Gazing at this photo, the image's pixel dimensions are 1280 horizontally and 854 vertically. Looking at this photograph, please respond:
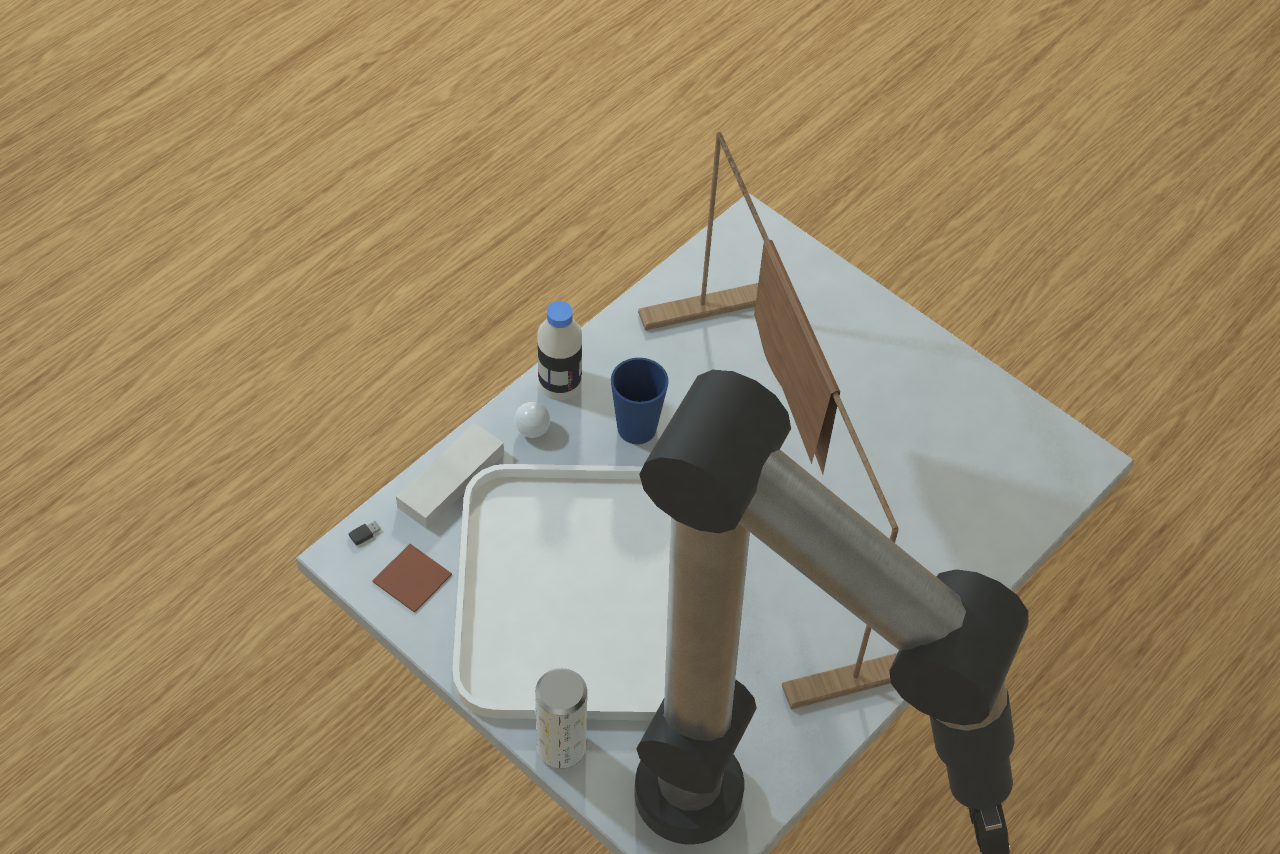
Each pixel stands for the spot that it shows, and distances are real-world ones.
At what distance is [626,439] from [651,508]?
100 millimetres

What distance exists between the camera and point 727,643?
5.431 feet

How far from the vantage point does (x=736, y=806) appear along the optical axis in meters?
1.93

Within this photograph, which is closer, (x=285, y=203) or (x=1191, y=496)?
(x=1191, y=496)

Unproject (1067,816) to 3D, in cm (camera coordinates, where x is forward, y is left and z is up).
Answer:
(272.6, -62.5, -56.9)

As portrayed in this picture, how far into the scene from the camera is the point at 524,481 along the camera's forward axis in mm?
2194

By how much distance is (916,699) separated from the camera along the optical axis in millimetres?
1544

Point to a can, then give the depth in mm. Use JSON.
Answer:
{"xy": [561, 717], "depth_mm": 1885}

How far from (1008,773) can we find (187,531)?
1.68 metres

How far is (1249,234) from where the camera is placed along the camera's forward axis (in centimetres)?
339.7

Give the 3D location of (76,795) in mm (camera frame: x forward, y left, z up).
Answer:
(2693, 813, -532)

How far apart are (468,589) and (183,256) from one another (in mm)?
1410

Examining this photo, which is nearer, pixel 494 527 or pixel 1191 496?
pixel 494 527

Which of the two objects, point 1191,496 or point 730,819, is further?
point 1191,496

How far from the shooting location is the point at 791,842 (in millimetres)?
2688

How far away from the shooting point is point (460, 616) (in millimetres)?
2066

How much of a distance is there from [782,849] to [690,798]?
826mm

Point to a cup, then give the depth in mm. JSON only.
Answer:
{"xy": [638, 398], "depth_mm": 2237}

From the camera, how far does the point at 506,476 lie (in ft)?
7.20
